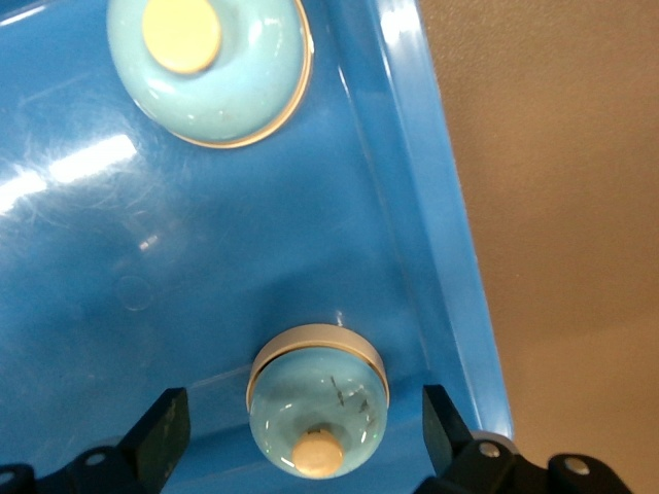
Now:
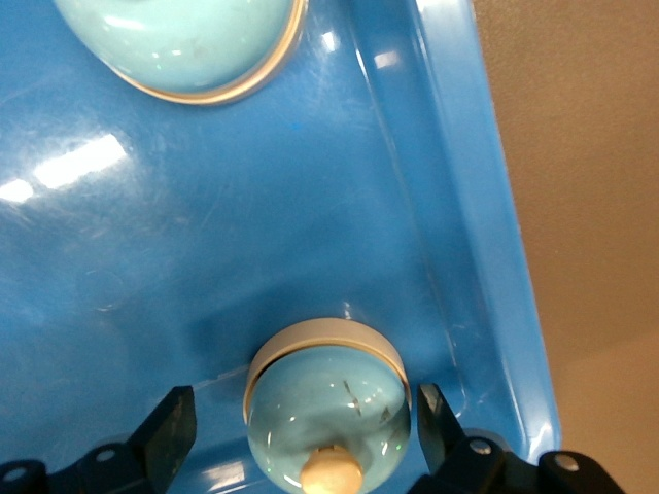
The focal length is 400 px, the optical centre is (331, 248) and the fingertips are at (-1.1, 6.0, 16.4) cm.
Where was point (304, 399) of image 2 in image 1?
[297, 391]
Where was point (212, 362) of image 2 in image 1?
[221, 359]
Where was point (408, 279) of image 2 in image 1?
[390, 292]
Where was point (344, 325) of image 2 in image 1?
[333, 331]
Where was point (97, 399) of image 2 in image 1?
[122, 387]
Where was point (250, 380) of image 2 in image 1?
[253, 374]
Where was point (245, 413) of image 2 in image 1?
[248, 402]
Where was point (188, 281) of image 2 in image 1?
[205, 289]
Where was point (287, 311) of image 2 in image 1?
[287, 316]
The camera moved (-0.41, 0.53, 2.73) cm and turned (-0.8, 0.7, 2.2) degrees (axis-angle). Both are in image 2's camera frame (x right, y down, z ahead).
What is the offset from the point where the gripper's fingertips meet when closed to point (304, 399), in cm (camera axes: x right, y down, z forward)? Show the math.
In image 1: (297, 391)
Lens distortion: small
Corrected for the turn = (297, 391) rotated by (0.8, -0.7, -2.2) degrees = (298, 386)
Parallax in y = 386 - 399 = -13 px
Pixels from centre = 386 - 248 = 138 px
Depth = (focal length * move down - pixels from centre * move ahead) / parallax = (400 * 0.53 - 138 * 2.73) / (-13) = (212 - 376.74) / (-13) = -164.74 / (-13) = 12.7 cm
Right of the camera = (x - centre x) * depth / focal length = (304 - 331) * 12.7 / 400 = -0.9 cm
Down from the camera = (y - centre y) * depth / focal length = (399 - 248) * 12.7 / 400 = 4.8 cm
Offset = (right, down, depth) - fingertips = (-0.9, 4.8, 12.7) - (-1.1, 6.0, 16.4) = (0.2, -1.2, -3.7) cm
If I closed now, would that point be between the fingertips? maybe
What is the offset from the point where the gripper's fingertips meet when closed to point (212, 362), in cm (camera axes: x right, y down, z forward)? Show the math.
In image 1: (221, 359)
Lens distortion: small
Corrected for the turn = (221, 359) rotated by (0.8, -0.7, -2.2) degrees = (220, 358)
Parallax in x = 220 - 212 = 8 px, too small to triangulate
Estimated depth: about 15.6 cm
Right of the camera = (x - centre x) * depth / focal length = (212 - 331) * 15.6 / 400 = -4.6 cm
Down from the camera = (y - centre y) * depth / focal length = (362 - 248) * 15.6 / 400 = 4.4 cm
Offset = (right, down, depth) - fingertips = (-4.6, 4.4, 15.6) - (-1.1, 6.0, 16.4) = (-3.5, -1.6, -0.8) cm
If I closed now, would that point be between the fingertips? maybe
